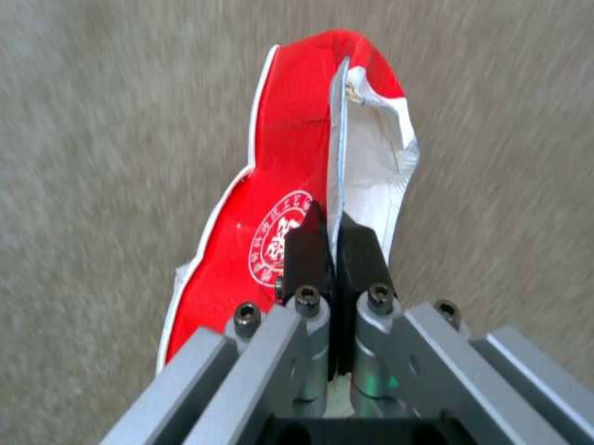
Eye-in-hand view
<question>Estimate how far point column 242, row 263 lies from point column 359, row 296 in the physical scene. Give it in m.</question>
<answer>0.075 m.</answer>
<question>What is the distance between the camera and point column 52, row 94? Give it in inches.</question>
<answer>10.1 in.</answer>
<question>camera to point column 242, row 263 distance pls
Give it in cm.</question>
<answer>15.4 cm.</answer>
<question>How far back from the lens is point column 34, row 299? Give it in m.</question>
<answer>0.218 m.</answer>
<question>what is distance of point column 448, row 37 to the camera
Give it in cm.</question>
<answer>17.1 cm.</answer>
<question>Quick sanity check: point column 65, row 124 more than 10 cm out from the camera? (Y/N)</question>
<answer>Y.</answer>
